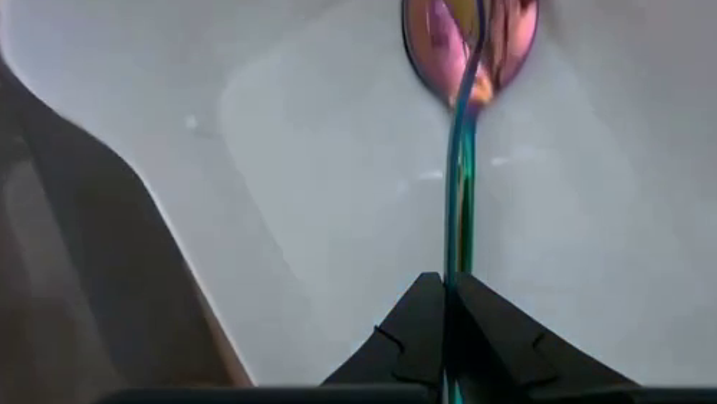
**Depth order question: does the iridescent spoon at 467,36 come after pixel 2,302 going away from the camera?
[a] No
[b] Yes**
[a] No

